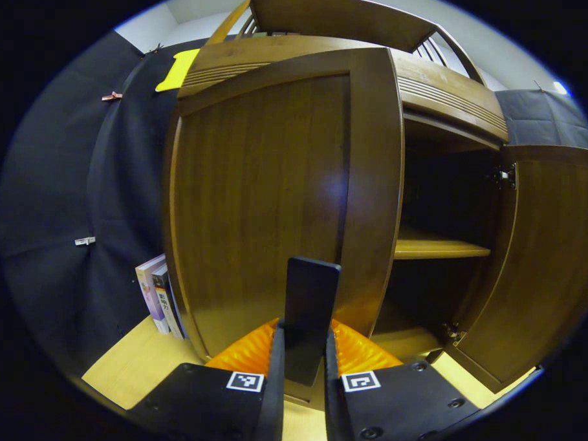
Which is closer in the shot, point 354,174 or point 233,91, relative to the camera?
point 354,174

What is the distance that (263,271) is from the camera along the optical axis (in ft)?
0.604

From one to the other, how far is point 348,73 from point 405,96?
0.492 ft

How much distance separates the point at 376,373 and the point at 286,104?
0.675 feet

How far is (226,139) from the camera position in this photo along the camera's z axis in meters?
0.182

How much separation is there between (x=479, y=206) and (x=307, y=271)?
0.395 metres

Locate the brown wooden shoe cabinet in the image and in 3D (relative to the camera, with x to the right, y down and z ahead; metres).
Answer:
[446, 98], at (0.225, -0.212, 0.193)

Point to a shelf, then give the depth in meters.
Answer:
[436, 248], 0.264 meters

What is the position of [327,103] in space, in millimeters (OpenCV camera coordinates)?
(24, -100, 131)

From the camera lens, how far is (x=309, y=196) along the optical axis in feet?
0.492

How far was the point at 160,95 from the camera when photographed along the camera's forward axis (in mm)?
567

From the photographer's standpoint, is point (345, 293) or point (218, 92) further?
point (218, 92)

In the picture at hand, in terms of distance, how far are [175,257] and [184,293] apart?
7.0 centimetres

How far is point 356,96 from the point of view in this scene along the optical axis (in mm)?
119

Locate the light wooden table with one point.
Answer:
[135, 363]

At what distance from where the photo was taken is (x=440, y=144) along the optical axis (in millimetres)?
334

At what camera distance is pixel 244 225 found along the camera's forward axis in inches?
7.31

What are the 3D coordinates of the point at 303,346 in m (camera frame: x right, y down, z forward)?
(0.005, 0.090, 0.108)

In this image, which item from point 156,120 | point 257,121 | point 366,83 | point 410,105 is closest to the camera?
point 366,83

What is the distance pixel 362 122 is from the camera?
0.122 metres
